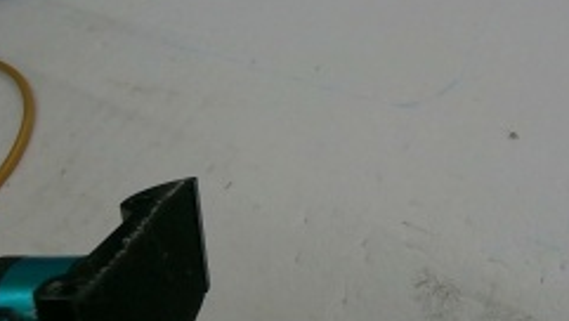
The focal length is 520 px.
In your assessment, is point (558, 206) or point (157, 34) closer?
point (558, 206)

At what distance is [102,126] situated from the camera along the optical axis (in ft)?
0.94

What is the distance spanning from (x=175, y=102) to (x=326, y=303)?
0.478 ft

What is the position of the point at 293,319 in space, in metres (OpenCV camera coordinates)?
(0.004, 0.062, 0.198)

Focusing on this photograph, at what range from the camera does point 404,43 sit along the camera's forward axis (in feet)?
0.95

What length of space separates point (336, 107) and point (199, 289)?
0.18 metres

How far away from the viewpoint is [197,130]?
27.3cm

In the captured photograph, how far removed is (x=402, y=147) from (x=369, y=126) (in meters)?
0.02

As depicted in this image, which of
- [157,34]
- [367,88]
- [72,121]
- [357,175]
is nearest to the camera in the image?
[357,175]

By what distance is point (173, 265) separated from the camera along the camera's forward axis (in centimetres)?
8.7

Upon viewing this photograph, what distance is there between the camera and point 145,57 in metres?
0.32

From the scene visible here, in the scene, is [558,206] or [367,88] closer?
[558,206]

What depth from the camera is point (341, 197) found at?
0.756 feet

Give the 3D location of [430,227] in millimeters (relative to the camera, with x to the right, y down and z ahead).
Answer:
(62, 29, 212)

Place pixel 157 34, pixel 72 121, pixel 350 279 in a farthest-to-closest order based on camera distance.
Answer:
pixel 157 34 > pixel 72 121 > pixel 350 279

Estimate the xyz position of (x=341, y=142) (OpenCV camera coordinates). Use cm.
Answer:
(2.8, -0.9, 25.1)

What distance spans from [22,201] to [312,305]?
0.499ft

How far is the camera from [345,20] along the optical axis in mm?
313

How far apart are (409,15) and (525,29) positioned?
68mm

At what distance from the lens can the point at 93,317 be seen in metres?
0.07

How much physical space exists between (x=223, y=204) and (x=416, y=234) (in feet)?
0.29

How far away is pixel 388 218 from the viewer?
219 millimetres

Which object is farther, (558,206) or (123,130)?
(123,130)
